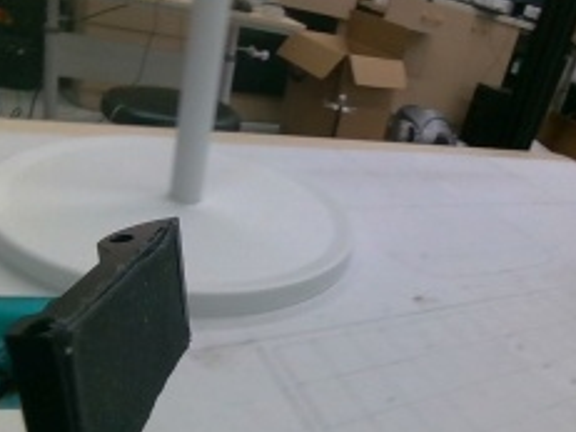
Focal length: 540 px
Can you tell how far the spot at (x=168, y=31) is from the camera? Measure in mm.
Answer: Approximately 2183 millimetres
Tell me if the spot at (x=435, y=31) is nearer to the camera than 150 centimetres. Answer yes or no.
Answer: No
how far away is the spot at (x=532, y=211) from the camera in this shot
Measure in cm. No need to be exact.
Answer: Approximately 48 centimetres
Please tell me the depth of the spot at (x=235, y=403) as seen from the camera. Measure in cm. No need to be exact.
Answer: Approximately 21 centimetres
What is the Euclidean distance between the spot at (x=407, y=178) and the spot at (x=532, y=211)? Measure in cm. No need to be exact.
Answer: Approximately 12 centimetres
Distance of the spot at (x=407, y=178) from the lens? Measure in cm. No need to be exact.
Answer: Approximately 49 centimetres
